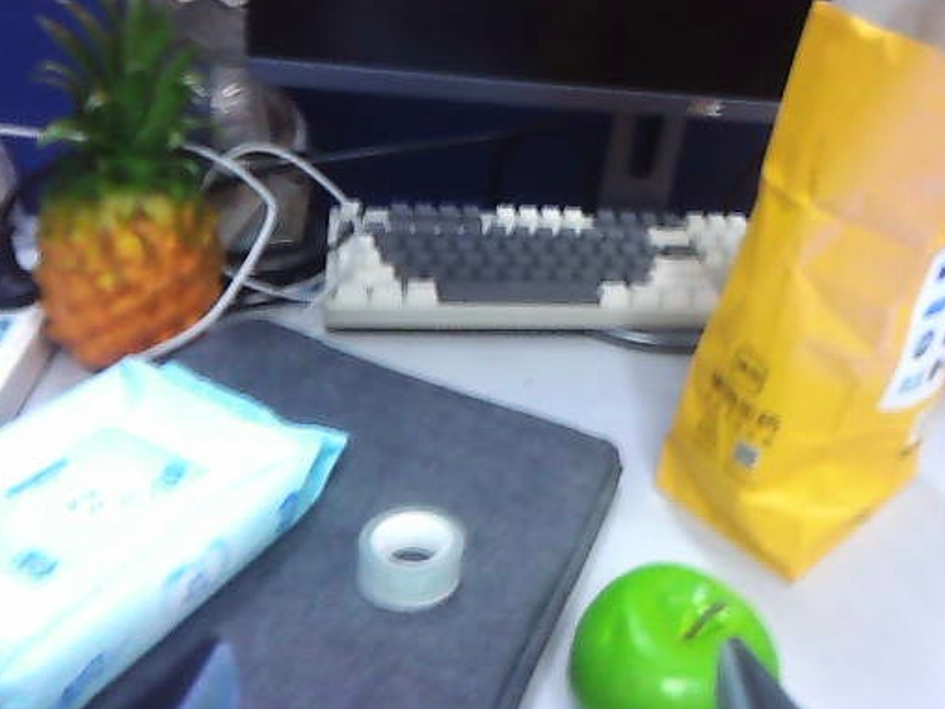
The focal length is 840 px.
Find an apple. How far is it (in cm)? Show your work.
Pixel: (652, 633)
Opposite edges: (570, 659), (776, 659)
Apparent size = 776 - 570 = 206 px
True size ≈ 7.7 cm
Distance from the camera = focal length * true size / apparent size = 840 * 7.7 / 206 = 31.4 cm
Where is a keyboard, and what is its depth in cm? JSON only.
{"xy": [419, 267], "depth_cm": 62.2}
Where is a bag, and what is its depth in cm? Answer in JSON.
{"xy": [929, 103], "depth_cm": 31.2}
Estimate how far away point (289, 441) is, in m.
0.394
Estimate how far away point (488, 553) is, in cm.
39.8
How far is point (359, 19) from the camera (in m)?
0.526
